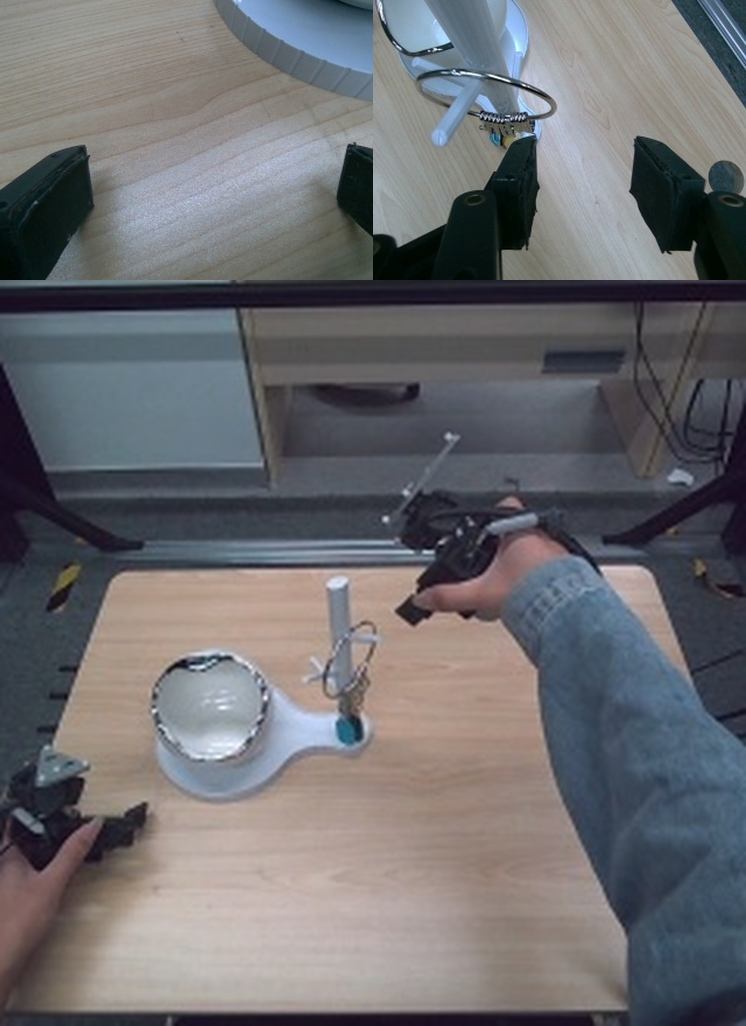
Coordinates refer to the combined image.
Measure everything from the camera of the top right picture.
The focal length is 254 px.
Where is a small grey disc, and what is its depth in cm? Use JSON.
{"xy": [725, 175], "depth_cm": 33.9}
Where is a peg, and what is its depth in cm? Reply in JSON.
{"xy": [457, 117], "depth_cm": 11.0}
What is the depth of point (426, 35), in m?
0.27
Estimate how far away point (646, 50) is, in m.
0.36
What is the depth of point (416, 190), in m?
0.30
